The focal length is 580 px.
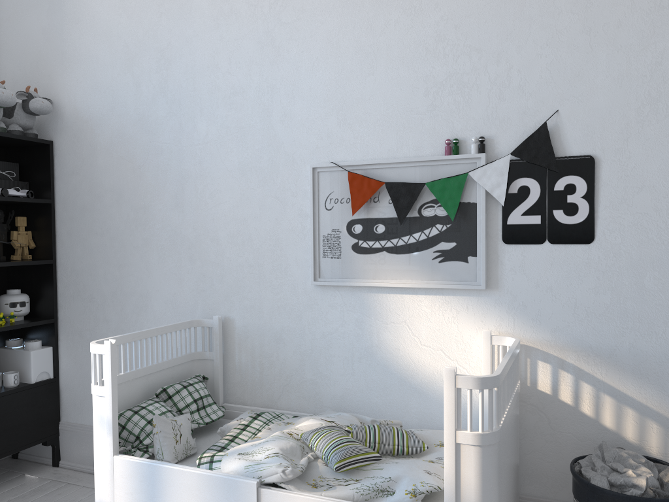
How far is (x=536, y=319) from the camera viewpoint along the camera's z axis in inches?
81.3

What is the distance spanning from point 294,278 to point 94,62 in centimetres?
150

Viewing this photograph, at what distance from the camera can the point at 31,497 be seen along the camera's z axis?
8.69 ft

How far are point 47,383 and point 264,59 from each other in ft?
6.34

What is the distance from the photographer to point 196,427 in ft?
7.38

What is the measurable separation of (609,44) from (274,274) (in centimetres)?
152

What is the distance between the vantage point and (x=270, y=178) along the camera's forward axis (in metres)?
2.47

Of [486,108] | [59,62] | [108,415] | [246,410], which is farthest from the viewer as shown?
[59,62]

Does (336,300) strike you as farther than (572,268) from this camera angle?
Yes

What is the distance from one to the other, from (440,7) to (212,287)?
1.49 meters

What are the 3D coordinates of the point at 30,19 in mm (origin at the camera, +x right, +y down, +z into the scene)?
(-1570, -1220, 2991)

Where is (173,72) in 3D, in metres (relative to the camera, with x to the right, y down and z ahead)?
(-0.74, -0.84, 2.65)

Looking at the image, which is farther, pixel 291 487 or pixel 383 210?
pixel 383 210

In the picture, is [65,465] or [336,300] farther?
[65,465]

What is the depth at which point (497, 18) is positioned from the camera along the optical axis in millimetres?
2082

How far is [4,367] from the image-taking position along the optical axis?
9.60 feet

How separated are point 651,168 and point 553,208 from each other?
0.32 metres

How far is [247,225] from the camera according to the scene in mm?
2522

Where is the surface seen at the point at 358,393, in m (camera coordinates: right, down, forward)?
(0.10, 0.56, 2.34)

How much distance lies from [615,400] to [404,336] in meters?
0.76

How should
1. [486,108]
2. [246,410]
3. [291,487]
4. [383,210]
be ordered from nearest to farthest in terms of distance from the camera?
[291,487] → [486,108] → [383,210] → [246,410]

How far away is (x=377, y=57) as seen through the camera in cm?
226

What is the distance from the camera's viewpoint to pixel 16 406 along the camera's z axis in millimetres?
2764
